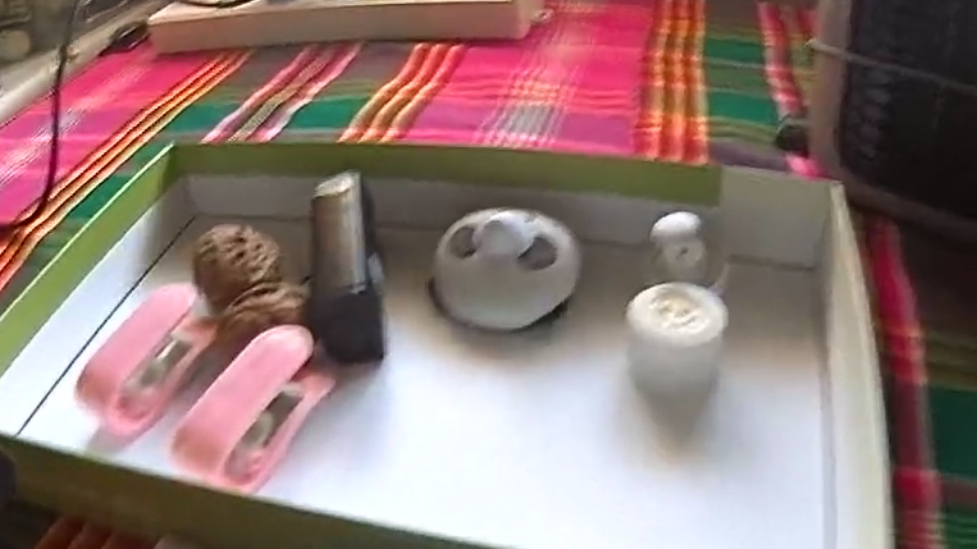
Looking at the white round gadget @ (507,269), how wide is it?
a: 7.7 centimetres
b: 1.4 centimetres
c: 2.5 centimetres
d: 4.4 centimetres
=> d
